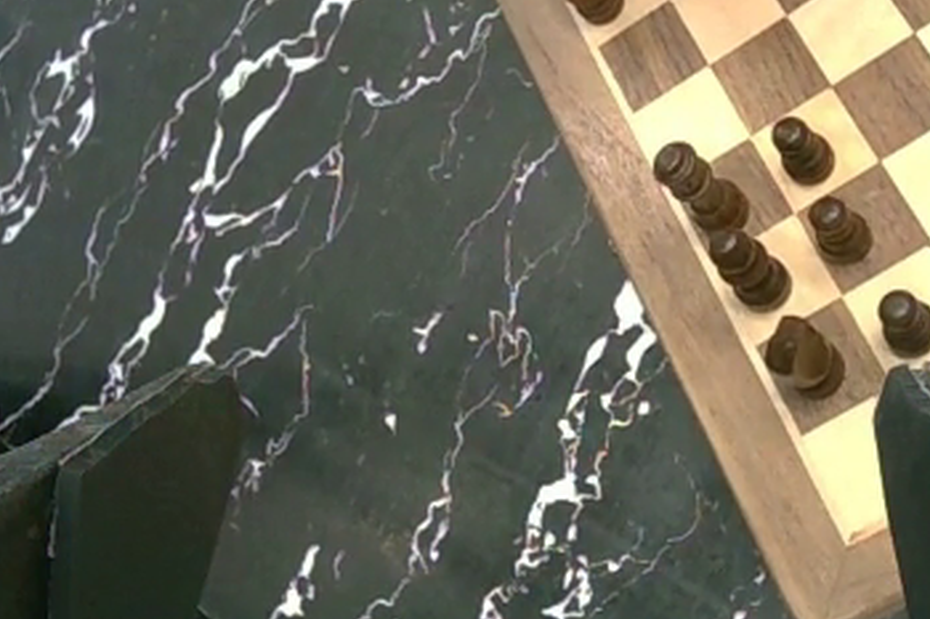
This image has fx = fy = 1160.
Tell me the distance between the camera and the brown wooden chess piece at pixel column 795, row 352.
30.2 cm

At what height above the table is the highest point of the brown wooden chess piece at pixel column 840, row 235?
4.9 cm

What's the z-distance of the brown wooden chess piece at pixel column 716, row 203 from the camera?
34.7 cm

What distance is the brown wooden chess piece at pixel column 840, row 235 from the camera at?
32.7 cm

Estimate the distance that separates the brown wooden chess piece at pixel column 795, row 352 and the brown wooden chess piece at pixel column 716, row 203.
6.3 cm

